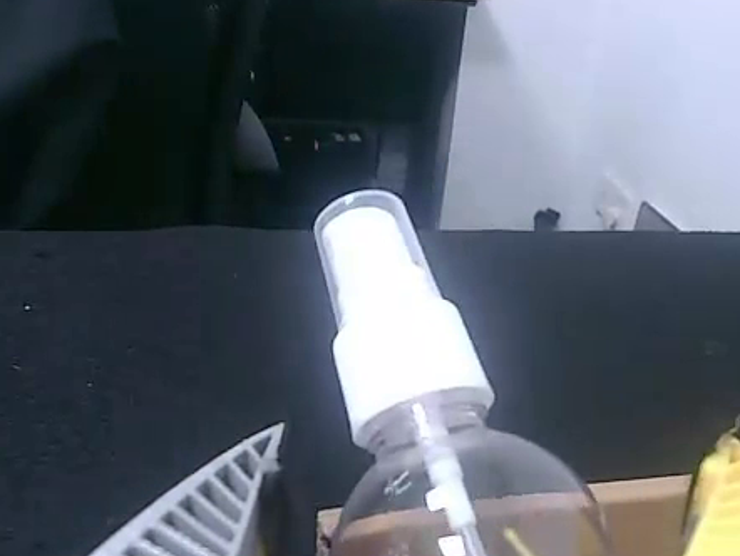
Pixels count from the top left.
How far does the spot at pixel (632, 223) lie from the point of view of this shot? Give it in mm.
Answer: 1262 mm
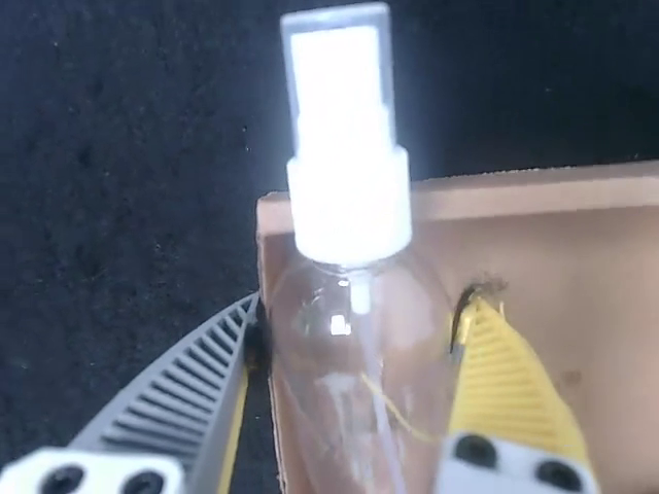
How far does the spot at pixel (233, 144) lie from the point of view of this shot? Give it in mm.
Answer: 151 mm
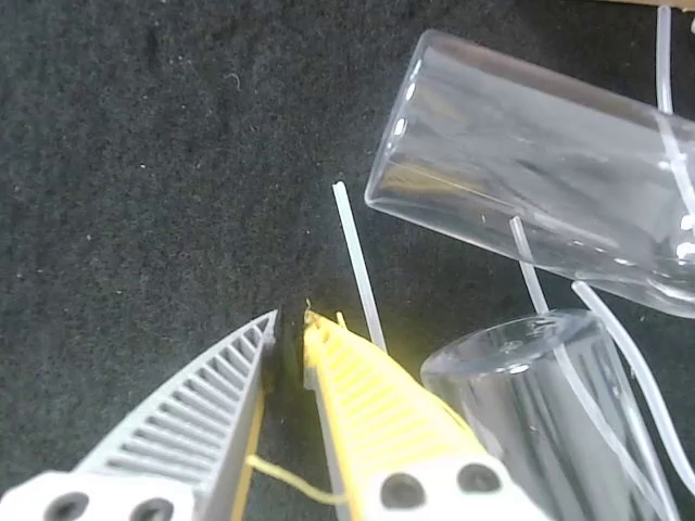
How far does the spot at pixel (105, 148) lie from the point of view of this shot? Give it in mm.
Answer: 139 mm
